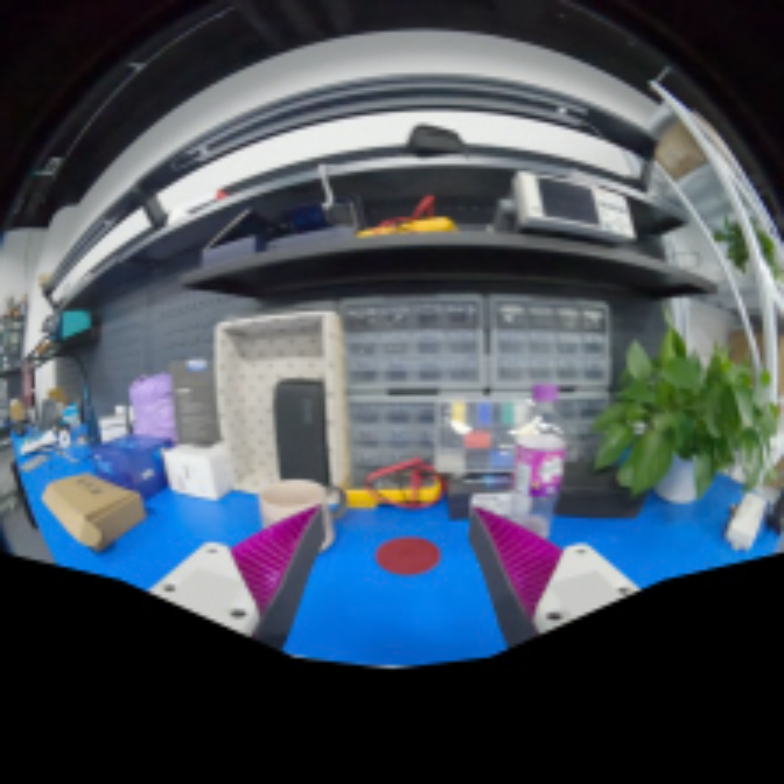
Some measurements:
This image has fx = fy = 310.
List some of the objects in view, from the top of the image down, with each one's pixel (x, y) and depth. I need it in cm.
- clear plastic drawer cabinet: [533, 341], 54.2 cm
- clear plastic drawer cabinet: [393, 344], 57.6 cm
- black speaker: [299, 407], 51.7 cm
- plastic bottle: [540, 442], 28.9 cm
- white box: [197, 470], 50.4 cm
- beige mug: [281, 498], 41.8 cm
- red round coaster: [411, 554], 37.8 cm

